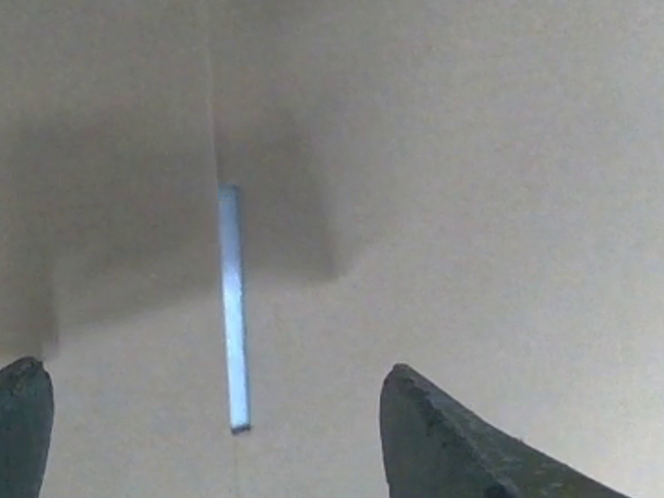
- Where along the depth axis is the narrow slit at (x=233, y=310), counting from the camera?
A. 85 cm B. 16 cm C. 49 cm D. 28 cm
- B
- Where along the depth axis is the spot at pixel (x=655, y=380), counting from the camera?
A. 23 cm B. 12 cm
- A
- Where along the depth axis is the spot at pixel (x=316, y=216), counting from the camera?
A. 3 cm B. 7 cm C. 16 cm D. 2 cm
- C
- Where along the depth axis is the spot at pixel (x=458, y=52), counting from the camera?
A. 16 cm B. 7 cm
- A
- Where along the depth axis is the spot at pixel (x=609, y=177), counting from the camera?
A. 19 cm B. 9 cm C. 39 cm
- A
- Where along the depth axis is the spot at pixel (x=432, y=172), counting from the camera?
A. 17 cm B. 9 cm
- A
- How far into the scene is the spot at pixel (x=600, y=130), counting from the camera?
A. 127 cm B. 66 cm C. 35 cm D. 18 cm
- D
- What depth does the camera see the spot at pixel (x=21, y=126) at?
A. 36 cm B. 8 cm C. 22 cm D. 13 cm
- D
